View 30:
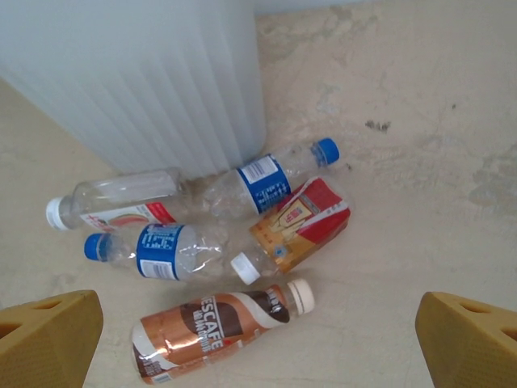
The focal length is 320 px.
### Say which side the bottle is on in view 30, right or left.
Left.

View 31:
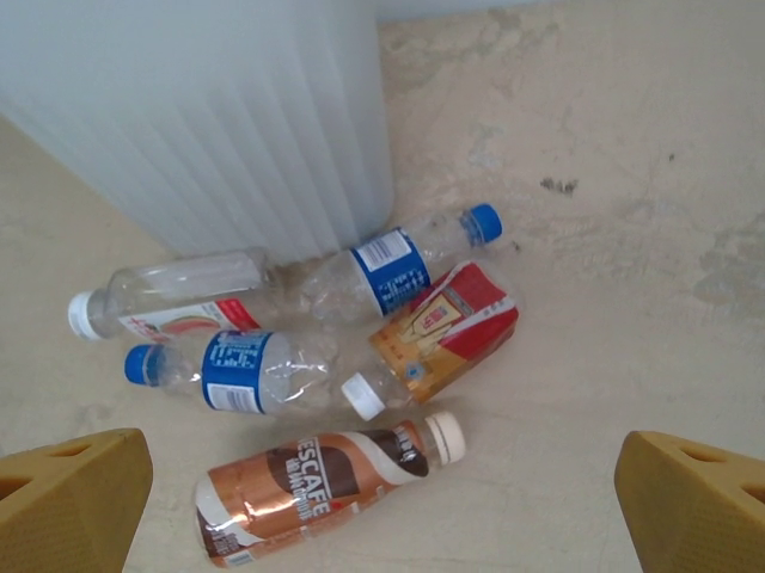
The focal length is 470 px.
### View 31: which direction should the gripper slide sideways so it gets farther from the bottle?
Right.

